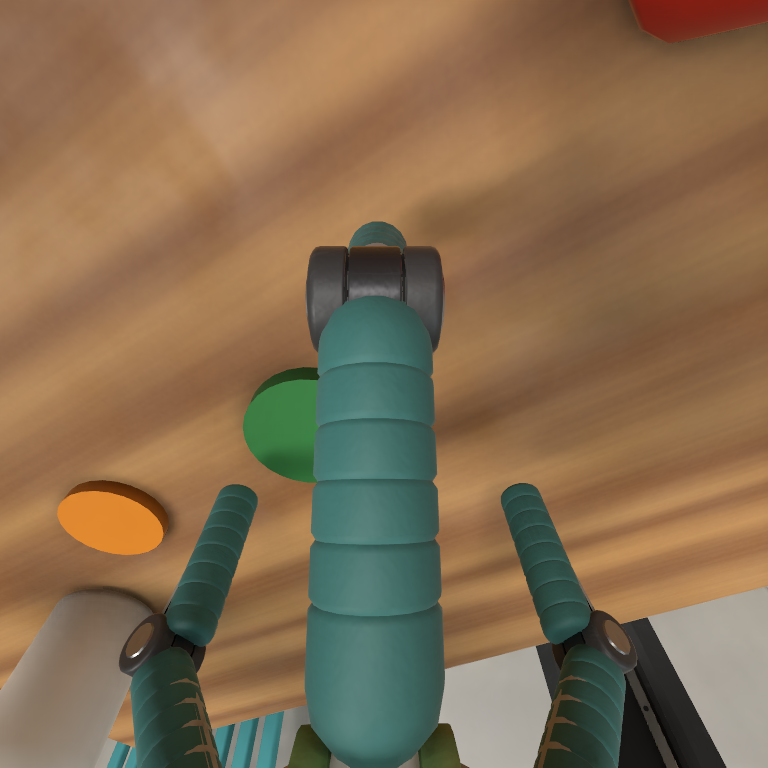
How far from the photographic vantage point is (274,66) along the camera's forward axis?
0.099m

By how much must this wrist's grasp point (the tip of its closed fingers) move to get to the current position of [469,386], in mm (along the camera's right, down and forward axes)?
(33, -14, 19)

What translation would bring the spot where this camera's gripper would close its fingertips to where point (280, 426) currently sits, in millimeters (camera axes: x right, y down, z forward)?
(-36, 0, 18)

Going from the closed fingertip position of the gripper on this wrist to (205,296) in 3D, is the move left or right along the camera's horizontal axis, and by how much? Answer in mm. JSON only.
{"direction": "left", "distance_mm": 55}

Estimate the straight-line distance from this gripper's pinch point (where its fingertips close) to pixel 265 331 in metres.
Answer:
0.051

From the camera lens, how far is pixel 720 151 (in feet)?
0.359

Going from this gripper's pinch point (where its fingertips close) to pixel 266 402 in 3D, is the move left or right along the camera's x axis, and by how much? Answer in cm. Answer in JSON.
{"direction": "left", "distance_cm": 4.0}

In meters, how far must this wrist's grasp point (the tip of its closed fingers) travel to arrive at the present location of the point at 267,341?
0.049

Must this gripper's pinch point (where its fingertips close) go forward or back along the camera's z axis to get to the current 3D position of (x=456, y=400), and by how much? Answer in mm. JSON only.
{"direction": "forward", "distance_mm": 22}

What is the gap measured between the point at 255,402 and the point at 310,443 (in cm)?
2.6

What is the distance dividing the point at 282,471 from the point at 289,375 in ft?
0.142

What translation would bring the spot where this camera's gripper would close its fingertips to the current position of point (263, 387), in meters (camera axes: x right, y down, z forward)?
(-0.041, -0.014, 0.012)

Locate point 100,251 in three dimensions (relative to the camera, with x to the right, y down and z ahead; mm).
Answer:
(-84, -39, 122)

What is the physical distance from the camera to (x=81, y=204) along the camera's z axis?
11.5 centimetres

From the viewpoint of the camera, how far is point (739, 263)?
4.97 inches

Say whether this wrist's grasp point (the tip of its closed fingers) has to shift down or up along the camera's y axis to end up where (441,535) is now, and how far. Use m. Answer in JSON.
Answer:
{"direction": "down", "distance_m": 0.058}

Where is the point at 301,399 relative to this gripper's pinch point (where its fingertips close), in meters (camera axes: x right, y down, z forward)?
(-0.027, -0.010, 0.011)

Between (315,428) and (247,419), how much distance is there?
24 mm

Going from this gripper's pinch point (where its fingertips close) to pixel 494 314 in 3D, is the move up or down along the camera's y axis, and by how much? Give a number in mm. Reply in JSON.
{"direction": "up", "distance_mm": 38}

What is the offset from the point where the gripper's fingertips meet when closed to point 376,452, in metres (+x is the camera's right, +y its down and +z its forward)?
(0.001, -0.009, -0.092)
